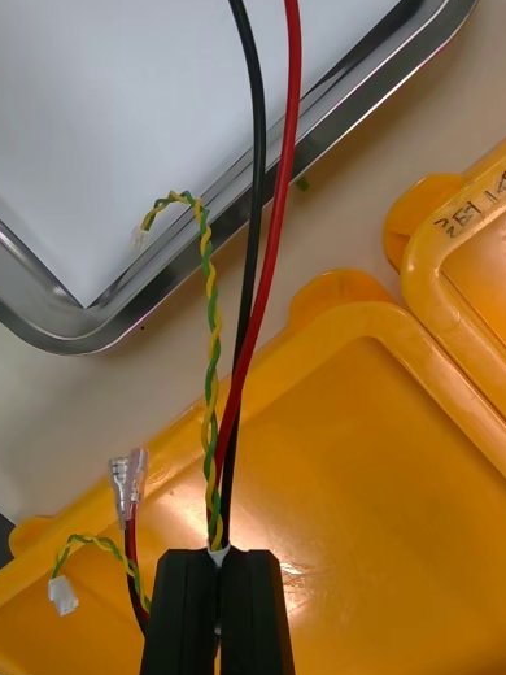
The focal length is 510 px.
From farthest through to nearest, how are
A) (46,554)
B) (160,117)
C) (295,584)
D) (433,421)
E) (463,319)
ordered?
(295,584), (433,421), (46,554), (160,117), (463,319)

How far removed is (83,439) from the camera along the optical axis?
307 millimetres

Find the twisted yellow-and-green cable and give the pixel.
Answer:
[210, 294]

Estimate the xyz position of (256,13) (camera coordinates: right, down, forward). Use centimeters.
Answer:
(0.1, -13.4, 20.6)

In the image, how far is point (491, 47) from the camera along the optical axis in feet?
0.704

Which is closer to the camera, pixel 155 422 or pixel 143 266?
pixel 143 266

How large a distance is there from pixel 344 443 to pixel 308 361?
0.360 feet

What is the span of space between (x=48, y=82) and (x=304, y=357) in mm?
167

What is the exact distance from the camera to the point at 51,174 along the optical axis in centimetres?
23.7

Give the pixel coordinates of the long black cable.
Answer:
(258, 99)

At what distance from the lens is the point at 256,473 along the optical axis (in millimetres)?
307

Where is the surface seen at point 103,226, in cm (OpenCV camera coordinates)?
(-7.4, -5.5, 24.7)

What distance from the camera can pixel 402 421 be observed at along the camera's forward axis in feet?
0.948

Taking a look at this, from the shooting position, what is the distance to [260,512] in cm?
31.9

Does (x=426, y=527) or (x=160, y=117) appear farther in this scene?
(x=426, y=527)

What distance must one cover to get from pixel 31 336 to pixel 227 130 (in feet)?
0.444

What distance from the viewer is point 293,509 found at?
1.041 ft

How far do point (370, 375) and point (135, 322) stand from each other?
12.7 cm

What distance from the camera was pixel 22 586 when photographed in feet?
0.866
